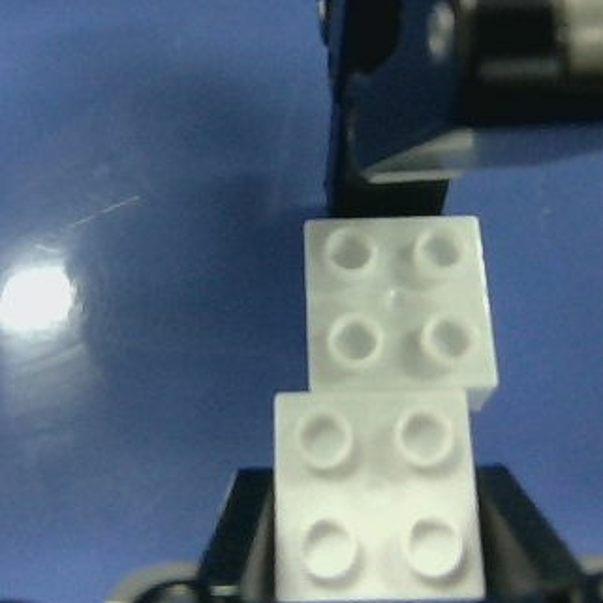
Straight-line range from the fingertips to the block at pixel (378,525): 2.7 cm.
